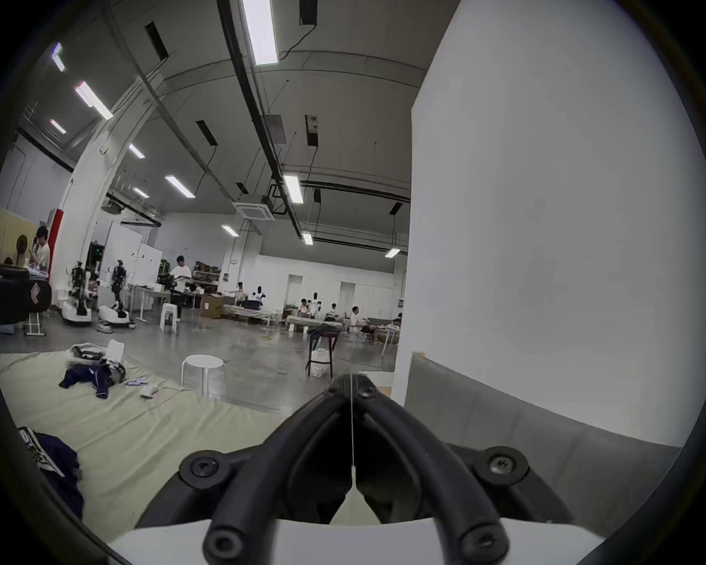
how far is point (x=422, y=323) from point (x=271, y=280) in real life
794 centimeters.
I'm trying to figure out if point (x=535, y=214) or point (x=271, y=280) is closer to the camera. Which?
Point (x=535, y=214).
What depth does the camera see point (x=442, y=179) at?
103 centimeters.
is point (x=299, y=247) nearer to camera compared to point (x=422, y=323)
Nope.
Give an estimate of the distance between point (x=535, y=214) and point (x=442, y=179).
74 centimeters.
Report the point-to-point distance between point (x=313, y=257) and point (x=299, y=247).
74 centimeters.
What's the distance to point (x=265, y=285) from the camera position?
809 centimeters.
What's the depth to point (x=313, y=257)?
852 centimeters.
